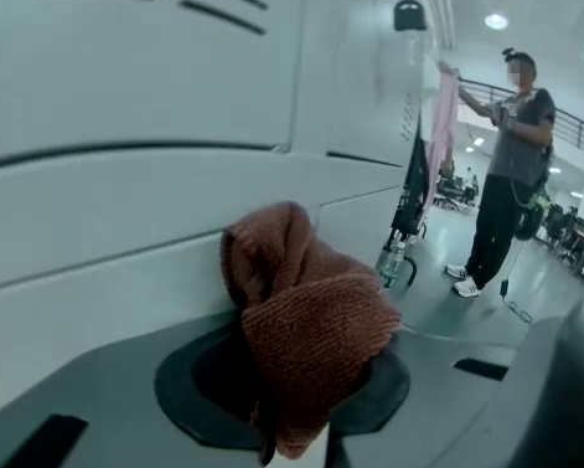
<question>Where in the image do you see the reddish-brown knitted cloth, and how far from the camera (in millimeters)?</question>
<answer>[308, 322], 71 mm</answer>
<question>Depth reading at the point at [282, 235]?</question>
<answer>99 mm</answer>
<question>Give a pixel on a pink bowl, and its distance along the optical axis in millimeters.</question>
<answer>This image doesn't seem to have a pink bowl in it.</answer>
